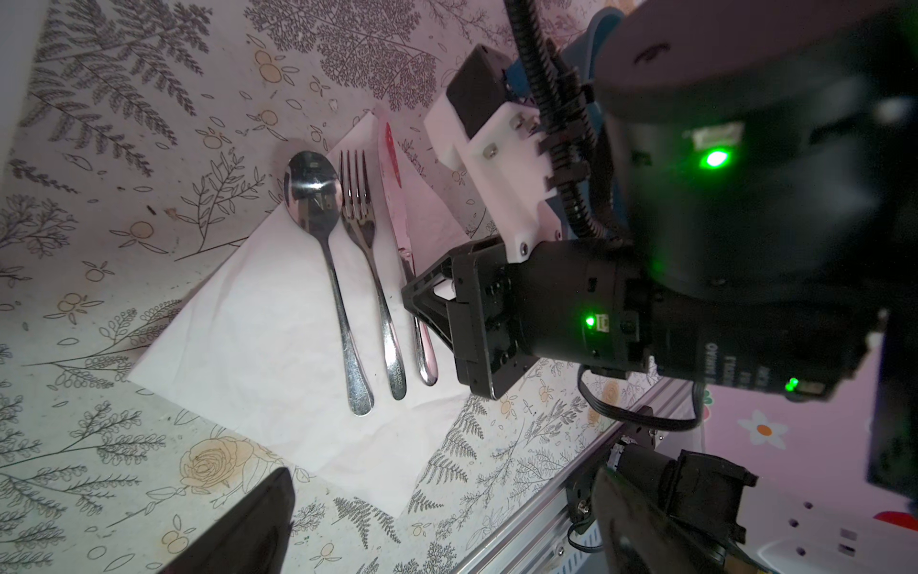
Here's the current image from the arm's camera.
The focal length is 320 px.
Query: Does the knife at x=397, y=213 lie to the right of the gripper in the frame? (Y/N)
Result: N.
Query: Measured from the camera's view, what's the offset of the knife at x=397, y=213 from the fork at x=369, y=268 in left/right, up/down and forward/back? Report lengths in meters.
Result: Right: 0.018 m, then up: 0.039 m, then forward: 0.009 m.
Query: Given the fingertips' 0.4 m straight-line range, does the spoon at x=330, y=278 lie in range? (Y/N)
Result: Y.
